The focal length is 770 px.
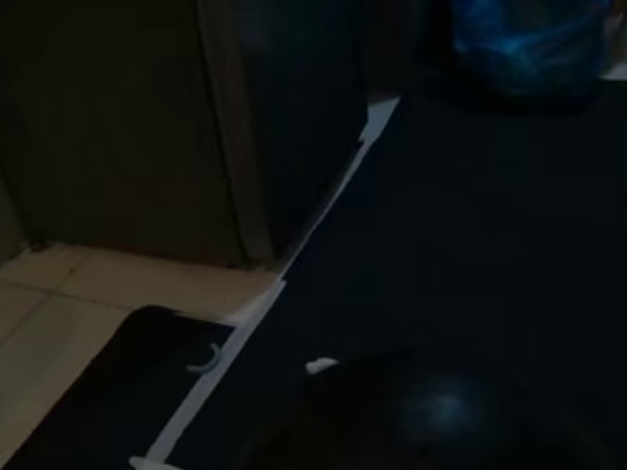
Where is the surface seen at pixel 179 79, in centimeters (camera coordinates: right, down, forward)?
(-17.9, -20.8, 102.9)

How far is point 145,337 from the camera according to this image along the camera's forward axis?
1.113 m

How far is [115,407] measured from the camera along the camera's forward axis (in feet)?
3.318

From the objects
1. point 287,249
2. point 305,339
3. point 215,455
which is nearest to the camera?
point 215,455

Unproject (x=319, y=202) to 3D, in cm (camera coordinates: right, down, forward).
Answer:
(0.9, -5.7, 130.2)

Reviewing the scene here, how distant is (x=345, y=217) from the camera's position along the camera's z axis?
4.248 ft

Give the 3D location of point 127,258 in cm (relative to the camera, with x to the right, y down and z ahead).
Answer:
(-31.3, 3.9, 128.0)

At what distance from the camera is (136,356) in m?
1.086

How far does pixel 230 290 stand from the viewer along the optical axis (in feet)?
3.861

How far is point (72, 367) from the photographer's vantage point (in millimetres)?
1082

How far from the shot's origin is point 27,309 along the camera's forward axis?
120.2 centimetres

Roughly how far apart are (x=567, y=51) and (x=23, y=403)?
3.705 feet

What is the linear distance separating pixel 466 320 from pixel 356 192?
37.6 cm

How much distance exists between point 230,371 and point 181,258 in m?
0.268

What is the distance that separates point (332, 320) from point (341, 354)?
69 mm

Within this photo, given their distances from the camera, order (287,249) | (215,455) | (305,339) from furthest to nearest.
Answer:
(287,249)
(305,339)
(215,455)

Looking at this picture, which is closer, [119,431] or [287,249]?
[119,431]

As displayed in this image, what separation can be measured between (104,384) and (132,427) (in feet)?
0.321

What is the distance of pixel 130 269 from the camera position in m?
1.254

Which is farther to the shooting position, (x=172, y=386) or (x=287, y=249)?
(x=287, y=249)

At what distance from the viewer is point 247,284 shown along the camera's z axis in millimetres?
1184

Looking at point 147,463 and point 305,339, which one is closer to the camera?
point 147,463

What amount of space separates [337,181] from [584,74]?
534mm
